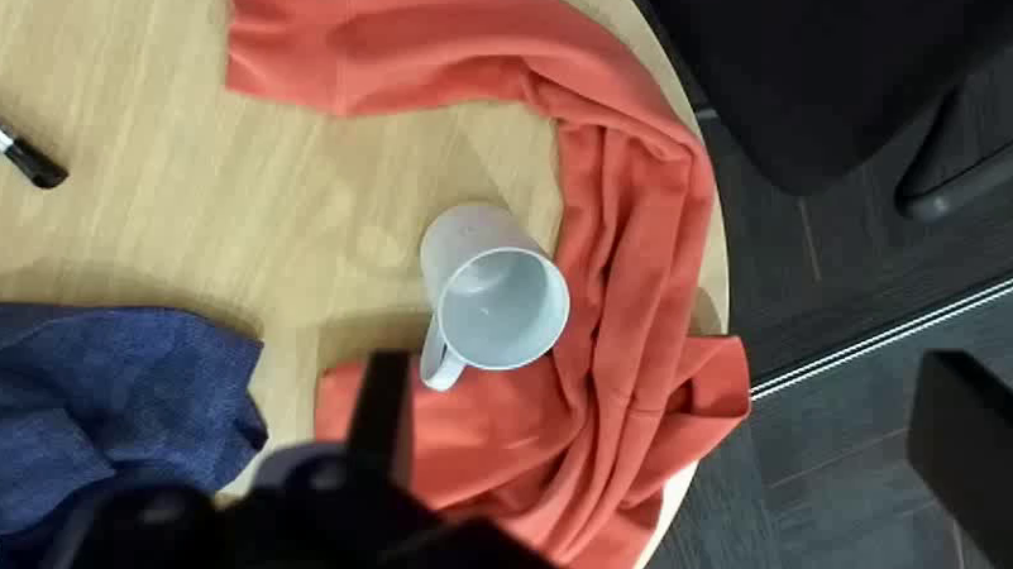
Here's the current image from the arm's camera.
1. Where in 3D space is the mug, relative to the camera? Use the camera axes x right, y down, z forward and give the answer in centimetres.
(0.7, 1.0, 69.6)
